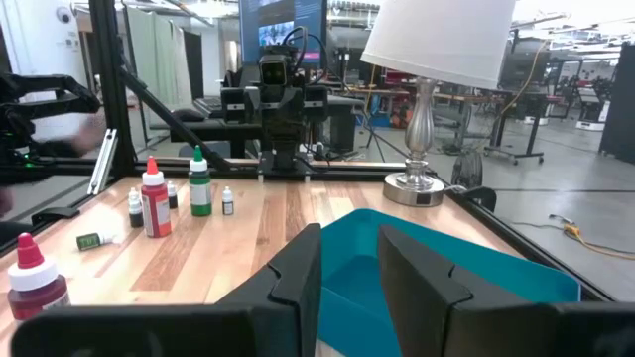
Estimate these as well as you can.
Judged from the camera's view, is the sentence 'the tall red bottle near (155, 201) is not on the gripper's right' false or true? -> true
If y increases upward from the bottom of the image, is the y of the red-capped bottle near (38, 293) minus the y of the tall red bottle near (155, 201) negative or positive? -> negative
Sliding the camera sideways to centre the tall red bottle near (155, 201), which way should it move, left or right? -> left
